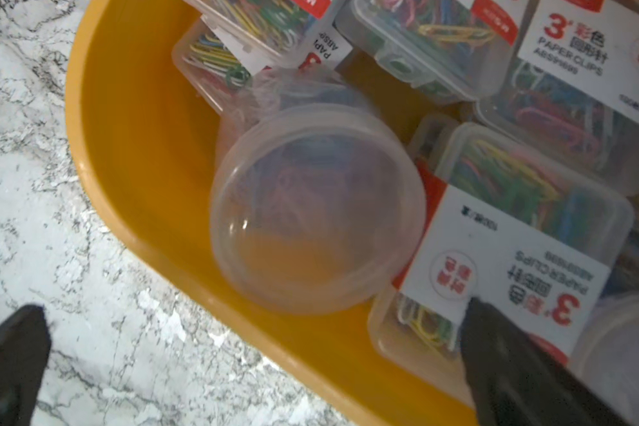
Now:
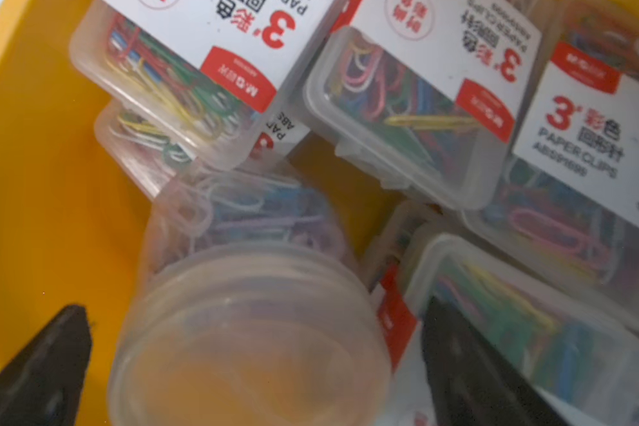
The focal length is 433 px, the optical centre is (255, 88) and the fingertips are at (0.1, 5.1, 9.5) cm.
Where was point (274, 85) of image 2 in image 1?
out of view
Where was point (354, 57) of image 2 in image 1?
out of view
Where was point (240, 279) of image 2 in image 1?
[309, 127]
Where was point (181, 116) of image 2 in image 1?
[251, 30]
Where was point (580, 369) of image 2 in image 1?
[577, 227]
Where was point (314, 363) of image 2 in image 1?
[367, 193]
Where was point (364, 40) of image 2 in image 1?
out of view
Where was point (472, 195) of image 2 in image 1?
[486, 85]
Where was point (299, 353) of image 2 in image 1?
[355, 184]
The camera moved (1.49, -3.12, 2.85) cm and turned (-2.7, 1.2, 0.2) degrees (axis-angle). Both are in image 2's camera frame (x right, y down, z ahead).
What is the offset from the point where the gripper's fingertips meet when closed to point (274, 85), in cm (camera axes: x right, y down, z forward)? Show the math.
Same point in image 1: out of view, so can't triangulate
Depth: about 10.1 cm
Right of the camera = (x - centre x) * depth / focal length = (274 - 255) * 10.1 / 433 = 0.4 cm
Down from the camera = (y - centre y) * depth / focal length = (85 - 88) * 10.1 / 433 = -0.1 cm
From the fingertips = (right, down, depth) - fingertips = (0.4, -0.1, 10.1) - (0.1, 5.1, 9.5) = (0.3, -5.2, 0.6) cm
Between the fingers? no
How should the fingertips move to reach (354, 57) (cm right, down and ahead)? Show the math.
Same point in image 1: out of view, so can't triangulate
Depth: about 10.3 cm
Right of the camera = (x - centre x) * depth / focal length = (354 - 255) * 10.3 / 433 = 2.4 cm
Down from the camera = (y - centre y) * depth / focal length = (57 - 88) * 10.3 / 433 = -0.7 cm
From the fingertips = (right, down, depth) - fingertips = (2.4, -0.7, 10.3) - (0.1, 5.1, 9.5) = (2.3, -5.8, 0.8) cm
Between the fingers? no
